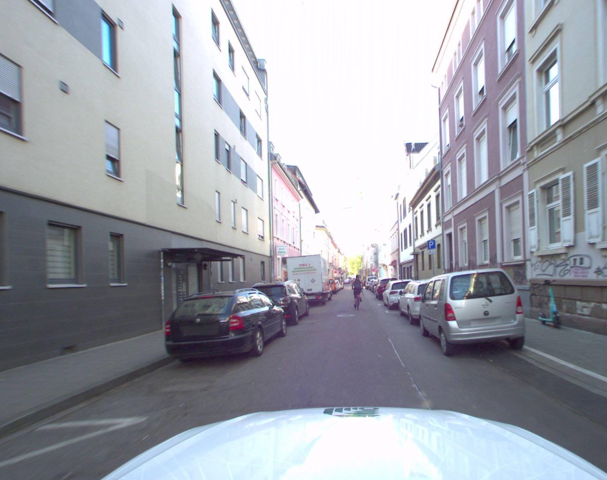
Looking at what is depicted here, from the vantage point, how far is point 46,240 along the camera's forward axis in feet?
25.6

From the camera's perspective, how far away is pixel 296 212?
39.0m

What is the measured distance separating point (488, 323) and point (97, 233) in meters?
9.33

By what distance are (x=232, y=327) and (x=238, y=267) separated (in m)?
12.7

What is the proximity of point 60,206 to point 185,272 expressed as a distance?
5744 mm

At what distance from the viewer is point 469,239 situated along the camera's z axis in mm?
15364

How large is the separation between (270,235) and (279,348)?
62.3 feet

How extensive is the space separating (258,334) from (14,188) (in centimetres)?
532

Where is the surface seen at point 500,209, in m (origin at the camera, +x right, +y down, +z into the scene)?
(7.43, -1.15, 12.09)

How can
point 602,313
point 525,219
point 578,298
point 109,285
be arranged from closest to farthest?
point 602,313, point 578,298, point 109,285, point 525,219

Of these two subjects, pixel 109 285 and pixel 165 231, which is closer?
pixel 109 285

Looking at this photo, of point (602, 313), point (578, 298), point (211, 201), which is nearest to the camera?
point (602, 313)

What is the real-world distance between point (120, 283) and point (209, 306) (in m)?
4.04

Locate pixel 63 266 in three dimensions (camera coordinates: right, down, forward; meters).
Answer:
(-5.38, 0.64, 8.49)

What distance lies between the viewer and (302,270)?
21365mm

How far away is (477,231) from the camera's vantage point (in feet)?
47.2

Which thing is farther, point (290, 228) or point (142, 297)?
point (290, 228)

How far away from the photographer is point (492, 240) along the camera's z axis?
12733 mm

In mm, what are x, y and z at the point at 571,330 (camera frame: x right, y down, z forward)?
(6278, 2067, 7005)

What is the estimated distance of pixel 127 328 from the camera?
32.5 feet

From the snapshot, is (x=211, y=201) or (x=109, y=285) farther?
(x=211, y=201)

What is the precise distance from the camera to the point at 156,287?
37.5 ft

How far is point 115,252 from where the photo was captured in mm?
10114
